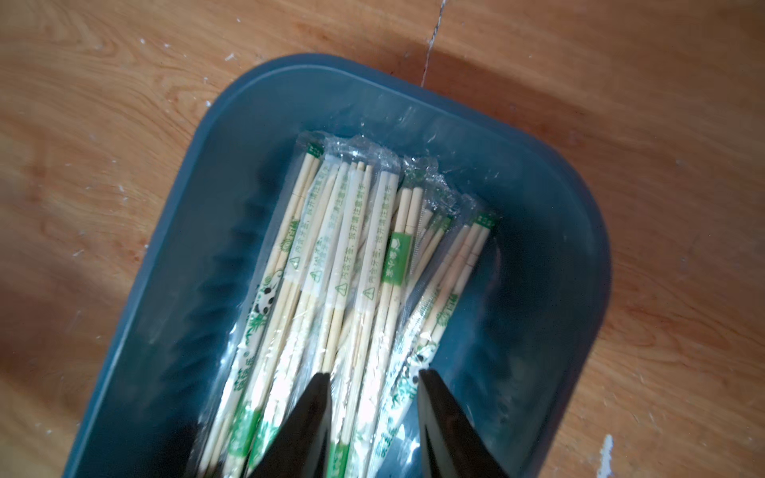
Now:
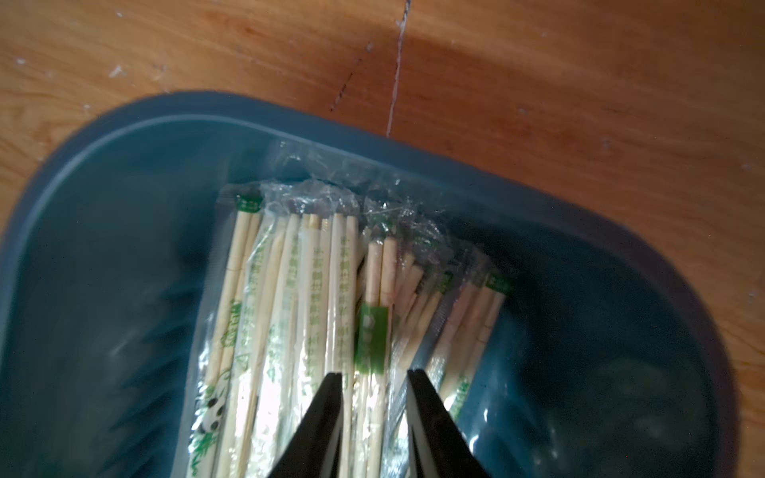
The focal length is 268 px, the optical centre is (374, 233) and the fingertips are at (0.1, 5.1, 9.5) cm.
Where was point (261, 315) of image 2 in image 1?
[312, 231]
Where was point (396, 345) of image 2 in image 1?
[411, 265]
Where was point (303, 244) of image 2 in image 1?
[351, 181]
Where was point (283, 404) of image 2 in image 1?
[319, 297]
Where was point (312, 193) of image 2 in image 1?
[361, 146]
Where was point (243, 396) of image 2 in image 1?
[290, 289]
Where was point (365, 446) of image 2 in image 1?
[381, 330]
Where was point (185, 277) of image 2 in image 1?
[261, 195]
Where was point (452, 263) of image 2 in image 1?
[453, 209]
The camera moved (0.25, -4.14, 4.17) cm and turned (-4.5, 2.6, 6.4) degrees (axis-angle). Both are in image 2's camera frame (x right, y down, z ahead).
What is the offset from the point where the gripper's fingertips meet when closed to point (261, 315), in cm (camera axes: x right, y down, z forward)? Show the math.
Match in image 1: (312, 231)
Lens distortion: small
Corrected for the turn = (312, 231) rotated by (4.5, -2.6, -6.4) degrees = (298, 218)
Parallax in y = 218 - 315 = -97 px
Pixels from centre = 218 - 233 = -15 px
Depth = (focal length * move down - pixels from centre * move ahead) / parallax = (268 * (-4.14) - (-15) * 4.17) / (-97) = (-1109.52 - (-62.55)) / (-97) = -1046.97 / (-97) = 10.8 cm
Right of the camera ~ -4.5 cm
Down from the camera ~ 3.1 cm
Offset = (right, down, depth) - fingertips = (-4.5, 3.1, 10.8) - (0.1, 5.1, 9.5) = (-4.6, -2.0, 1.3) cm
Between the fingers? no
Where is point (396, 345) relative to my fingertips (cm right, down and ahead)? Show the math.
Match in image 1: (411, 265)
Lens distortion: small
Corrected for the turn = (411, 265) rotated by (4.5, -2.6, -6.4) degrees = (401, 240)
Parallax in y = 240 - 345 = -105 px
Pixels from centre = 240 - 233 = 7 px
Depth = (focal length * move down - pixels from centre * move ahead) / parallax = (268 * (-4.14) - 7 * 4.17) / (-105) = (-1109.52 - 29.19) / (-105) = -1138.71 / (-105) = 10.8 cm
Right of the camera ~ 0.9 cm
Down from the camera ~ 4.2 cm
Offset = (right, down, depth) - fingertips = (0.9, 4.2, 10.8) - (0.1, 5.1, 9.5) = (0.8, -0.9, 1.3) cm
Between the fingers? no
